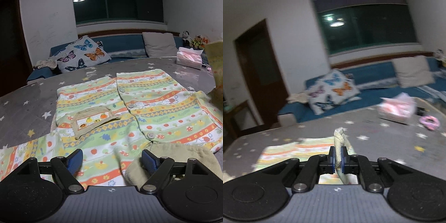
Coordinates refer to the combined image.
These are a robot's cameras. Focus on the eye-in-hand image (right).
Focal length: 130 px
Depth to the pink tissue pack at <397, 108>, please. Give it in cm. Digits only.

40.8

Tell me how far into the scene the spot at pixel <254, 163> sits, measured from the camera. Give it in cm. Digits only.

41.6

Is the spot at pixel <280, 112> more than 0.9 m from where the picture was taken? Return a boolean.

True

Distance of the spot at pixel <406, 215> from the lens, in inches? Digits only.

1.2

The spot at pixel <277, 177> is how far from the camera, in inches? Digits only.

2.4

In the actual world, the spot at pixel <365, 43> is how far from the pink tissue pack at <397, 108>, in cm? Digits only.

240.0

